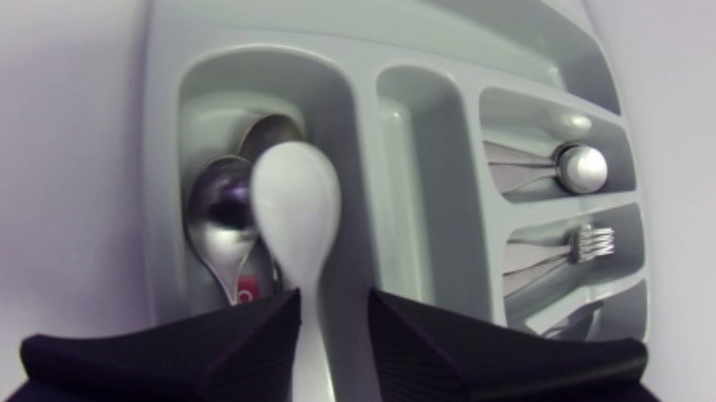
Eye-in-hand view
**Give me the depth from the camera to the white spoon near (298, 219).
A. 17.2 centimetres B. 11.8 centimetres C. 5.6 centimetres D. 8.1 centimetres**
B

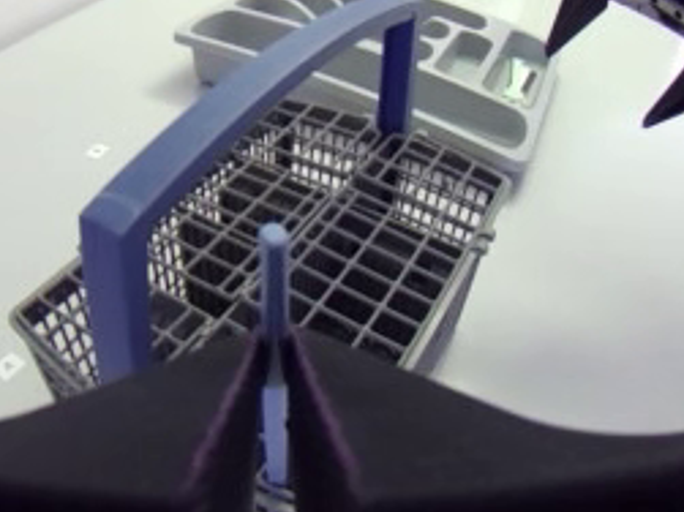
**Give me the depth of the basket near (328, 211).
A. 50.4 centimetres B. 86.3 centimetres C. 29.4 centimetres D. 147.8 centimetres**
C

